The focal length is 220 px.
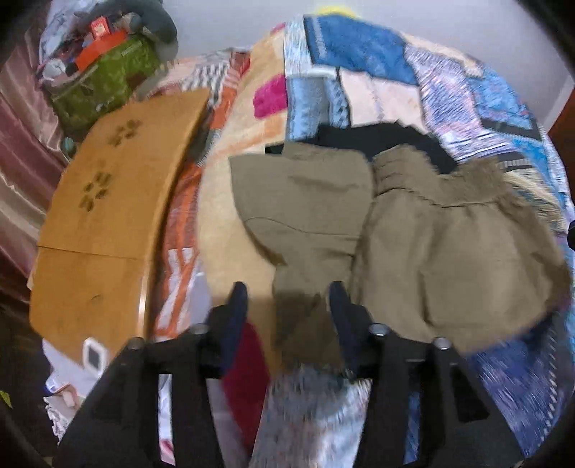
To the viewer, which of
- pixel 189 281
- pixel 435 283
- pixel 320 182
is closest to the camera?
pixel 435 283

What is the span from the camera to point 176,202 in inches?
10.61

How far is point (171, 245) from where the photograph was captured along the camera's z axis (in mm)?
252

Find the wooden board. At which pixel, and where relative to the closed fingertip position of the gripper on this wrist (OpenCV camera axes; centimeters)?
[107,201], offset (-26.3, -7.9, 10.8)

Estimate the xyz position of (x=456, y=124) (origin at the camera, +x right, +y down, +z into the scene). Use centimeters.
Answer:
(30.5, -19.5, 27.7)

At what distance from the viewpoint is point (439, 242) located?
0.145 meters

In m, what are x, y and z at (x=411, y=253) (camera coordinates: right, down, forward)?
(0.090, 0.015, 0.144)

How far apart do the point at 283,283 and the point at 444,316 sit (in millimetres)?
121

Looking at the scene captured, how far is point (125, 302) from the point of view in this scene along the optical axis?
7.35 inches

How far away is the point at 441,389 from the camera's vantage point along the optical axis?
1.66 inches

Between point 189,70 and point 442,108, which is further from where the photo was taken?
point 189,70

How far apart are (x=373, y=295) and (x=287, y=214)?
0.084 meters

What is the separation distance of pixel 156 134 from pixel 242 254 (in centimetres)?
27.8

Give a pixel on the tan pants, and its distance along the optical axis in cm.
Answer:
(413, 245), 14.7 cm

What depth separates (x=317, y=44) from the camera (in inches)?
11.13

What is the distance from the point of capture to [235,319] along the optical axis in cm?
8.6

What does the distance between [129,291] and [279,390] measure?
18.6 cm

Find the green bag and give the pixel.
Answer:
(100, 79)

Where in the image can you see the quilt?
(467, 83)

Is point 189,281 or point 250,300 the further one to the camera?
point 189,281

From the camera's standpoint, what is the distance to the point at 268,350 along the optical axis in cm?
14.7
